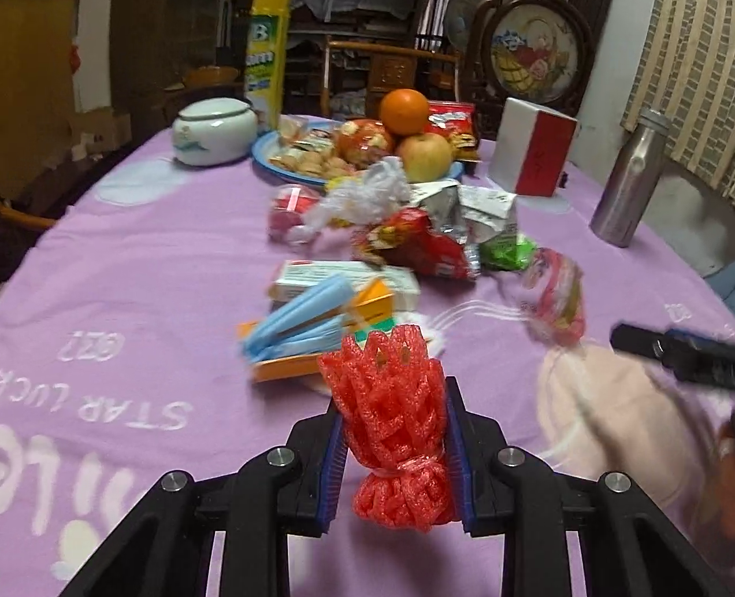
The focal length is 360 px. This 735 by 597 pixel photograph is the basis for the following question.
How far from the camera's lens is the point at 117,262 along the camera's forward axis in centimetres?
28.0

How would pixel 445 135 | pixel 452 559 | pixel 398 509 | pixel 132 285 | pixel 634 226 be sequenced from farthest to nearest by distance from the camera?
pixel 445 135, pixel 634 226, pixel 132 285, pixel 452 559, pixel 398 509

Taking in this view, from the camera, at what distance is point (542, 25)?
40.9 cm

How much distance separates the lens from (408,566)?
13.4 centimetres

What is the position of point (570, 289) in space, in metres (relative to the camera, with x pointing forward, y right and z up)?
(0.236, 0.152, 0.007)

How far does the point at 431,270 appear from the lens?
0.893ft

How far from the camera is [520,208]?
0.459m

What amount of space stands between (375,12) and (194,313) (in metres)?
5.119

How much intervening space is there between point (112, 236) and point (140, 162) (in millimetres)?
250

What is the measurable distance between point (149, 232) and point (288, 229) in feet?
0.535

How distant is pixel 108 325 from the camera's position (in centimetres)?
22.5

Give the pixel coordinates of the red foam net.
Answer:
(390, 415)

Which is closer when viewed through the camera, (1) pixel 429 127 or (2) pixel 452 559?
(2) pixel 452 559

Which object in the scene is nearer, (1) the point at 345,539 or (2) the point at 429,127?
(1) the point at 345,539

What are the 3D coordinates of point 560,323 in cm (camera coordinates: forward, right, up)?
(24.0, 14.5, -1.9)

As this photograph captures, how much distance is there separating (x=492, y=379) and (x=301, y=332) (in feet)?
0.430

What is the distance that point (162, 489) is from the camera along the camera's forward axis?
61 millimetres

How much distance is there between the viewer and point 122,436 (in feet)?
0.538
